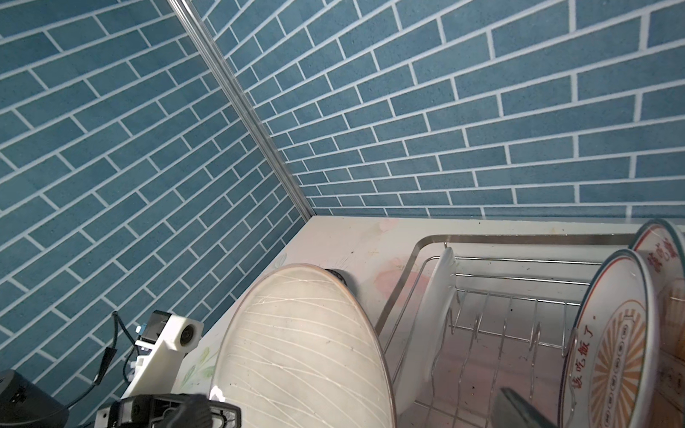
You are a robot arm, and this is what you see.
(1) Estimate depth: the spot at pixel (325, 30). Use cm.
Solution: about 57 cm
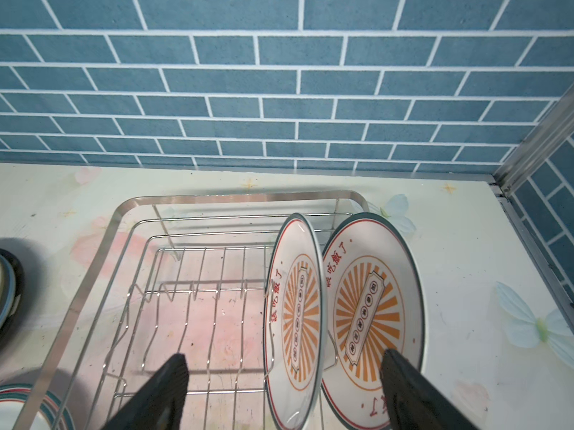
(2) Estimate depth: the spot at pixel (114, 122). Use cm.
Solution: about 46 cm
